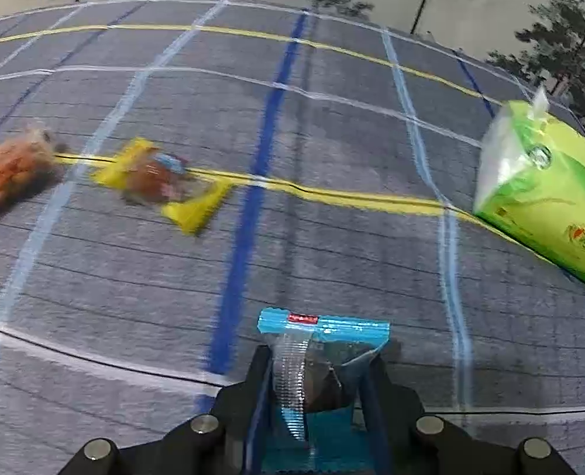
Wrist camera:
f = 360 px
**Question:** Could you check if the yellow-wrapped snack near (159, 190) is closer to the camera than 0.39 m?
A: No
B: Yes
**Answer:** B

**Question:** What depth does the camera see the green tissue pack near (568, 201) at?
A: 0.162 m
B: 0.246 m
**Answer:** A

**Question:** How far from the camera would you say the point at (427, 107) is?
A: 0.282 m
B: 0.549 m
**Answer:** A

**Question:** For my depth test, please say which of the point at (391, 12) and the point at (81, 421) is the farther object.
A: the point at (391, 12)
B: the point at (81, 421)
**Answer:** A

